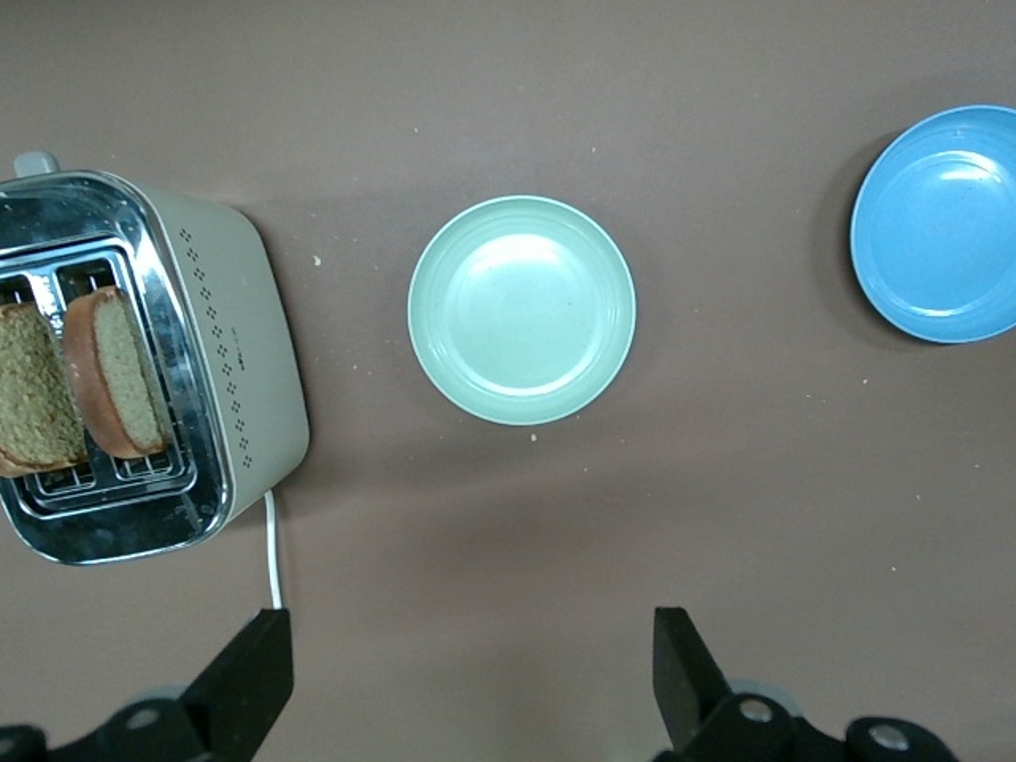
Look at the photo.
To fit around the mint-green plate seen at (521,311), the fingers should spread 0.199 meters.
Between the slices seen at (111,373) and the mint-green plate seen at (521,311), the greater distance from the camera belongs to the mint-green plate.
The distance between the lens and the blue plate seen at (939,223) is 0.535 meters.
